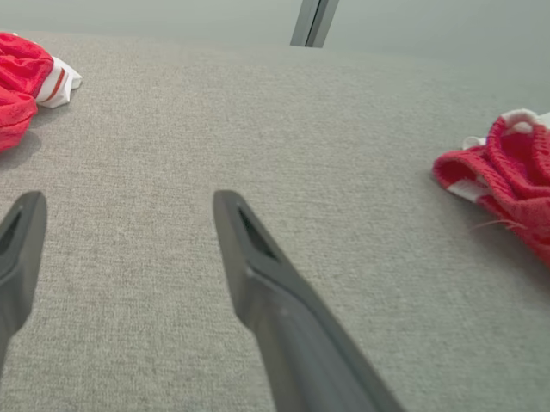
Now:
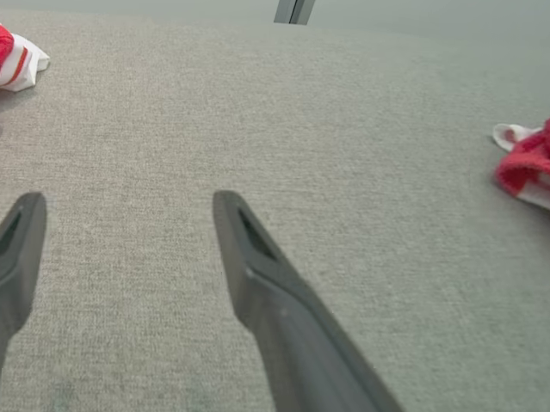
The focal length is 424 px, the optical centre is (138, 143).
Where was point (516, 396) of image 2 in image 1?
[516, 391]
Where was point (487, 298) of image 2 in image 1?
[490, 303]
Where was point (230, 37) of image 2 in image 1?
[249, 59]
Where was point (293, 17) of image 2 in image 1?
[309, 40]
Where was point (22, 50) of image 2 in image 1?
[60, 70]
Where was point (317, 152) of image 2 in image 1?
[331, 167]
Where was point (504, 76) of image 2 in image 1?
[514, 99]
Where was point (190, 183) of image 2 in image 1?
[213, 193]
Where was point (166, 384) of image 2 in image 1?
[193, 368]
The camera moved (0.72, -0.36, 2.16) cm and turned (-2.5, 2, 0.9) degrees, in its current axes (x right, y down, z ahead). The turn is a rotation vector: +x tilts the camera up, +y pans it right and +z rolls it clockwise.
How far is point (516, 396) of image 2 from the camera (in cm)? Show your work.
Match in image 1: (516, 391)
Lens distortion: too large to triangulate
Depth ≈ 14.6 cm
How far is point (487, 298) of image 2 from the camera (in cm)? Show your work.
Match in image 1: (490, 303)
Lens distortion: too large to triangulate
Depth ≈ 17.4 cm
